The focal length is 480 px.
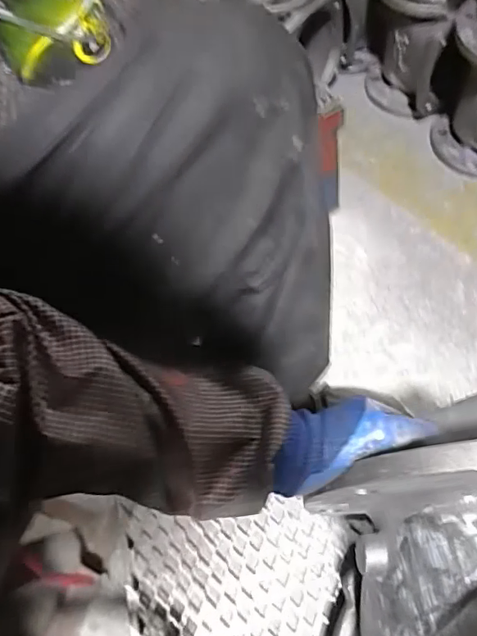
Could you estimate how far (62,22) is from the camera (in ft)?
2.15

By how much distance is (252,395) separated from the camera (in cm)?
32.9

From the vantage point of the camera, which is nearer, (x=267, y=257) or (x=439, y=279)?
(x=267, y=257)

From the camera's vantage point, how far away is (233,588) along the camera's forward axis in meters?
0.55

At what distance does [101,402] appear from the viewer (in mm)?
279

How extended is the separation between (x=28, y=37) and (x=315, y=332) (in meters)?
0.55

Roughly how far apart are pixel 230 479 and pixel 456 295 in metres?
0.51

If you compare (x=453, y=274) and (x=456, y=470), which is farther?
(x=453, y=274)

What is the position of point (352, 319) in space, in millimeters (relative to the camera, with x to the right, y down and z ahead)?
(171, 3, 686)

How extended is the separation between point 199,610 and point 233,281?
0.41 m

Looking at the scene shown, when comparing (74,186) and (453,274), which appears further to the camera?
(453,274)

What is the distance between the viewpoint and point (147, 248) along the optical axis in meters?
0.31

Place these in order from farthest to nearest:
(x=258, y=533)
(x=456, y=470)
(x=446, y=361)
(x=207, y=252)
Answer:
(x=446, y=361) → (x=258, y=533) → (x=207, y=252) → (x=456, y=470)

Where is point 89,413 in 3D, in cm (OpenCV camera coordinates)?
(-8.1, 5.4, 27.5)

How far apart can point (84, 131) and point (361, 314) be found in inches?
19.75

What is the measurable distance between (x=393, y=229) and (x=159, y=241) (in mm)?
544

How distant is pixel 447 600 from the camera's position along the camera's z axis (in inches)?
11.75

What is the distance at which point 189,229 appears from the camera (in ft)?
1.01

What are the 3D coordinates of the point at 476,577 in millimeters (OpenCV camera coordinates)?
(156, 170, 290)

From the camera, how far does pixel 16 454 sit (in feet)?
0.84

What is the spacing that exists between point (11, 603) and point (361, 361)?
52.0 cm

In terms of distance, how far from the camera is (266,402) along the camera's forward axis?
32.6 centimetres

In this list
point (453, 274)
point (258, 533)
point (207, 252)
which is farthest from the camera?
point (453, 274)
